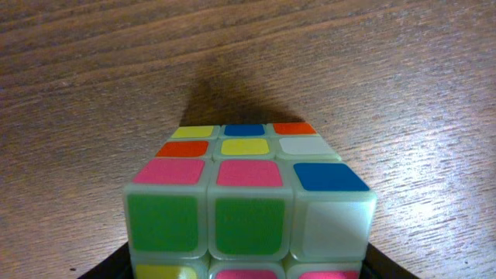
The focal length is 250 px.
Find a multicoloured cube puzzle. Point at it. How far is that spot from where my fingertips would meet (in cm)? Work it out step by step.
Where the fingertips would meet: at (247, 229), depth ≈ 9.5 cm
Multicoloured cube puzzle: at (246, 194), depth ≈ 5.7 cm
Ahead = object depth - fingertip depth = 5.7 - 9.5 = -3.8 cm
Right of the fingertips ≈ 0.0 cm
Down from the fingertips ≈ -2.1 cm
Total distance = sqrt(ahead^2 + right^2 + down^2) = sqrt((-3.8)^2 + 0.0^2 + (-2.1)^2) = 4.3 cm
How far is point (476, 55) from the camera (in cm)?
10.1
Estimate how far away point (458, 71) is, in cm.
10.3
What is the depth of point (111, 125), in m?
0.11
